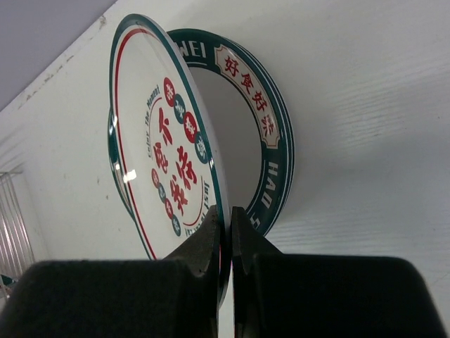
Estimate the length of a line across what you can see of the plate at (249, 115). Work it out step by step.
True size ≈ 13.6 cm
Opposite edges: (214, 34), (279, 213)
Size in pixels = √((279 - 214)² + (213 - 34)²) = 190 px
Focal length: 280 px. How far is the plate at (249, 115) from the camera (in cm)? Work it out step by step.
Distance = focal length × true size / size in pixels = 280 × 13.6 / 190 = 20.0 cm
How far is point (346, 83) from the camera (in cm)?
18.9
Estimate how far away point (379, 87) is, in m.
0.179
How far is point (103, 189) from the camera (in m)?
0.374
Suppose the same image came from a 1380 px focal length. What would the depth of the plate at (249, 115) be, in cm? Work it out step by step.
Distance = focal length × true size / size in pixels = 1380 × 13.6 / 190 = 98.8 cm
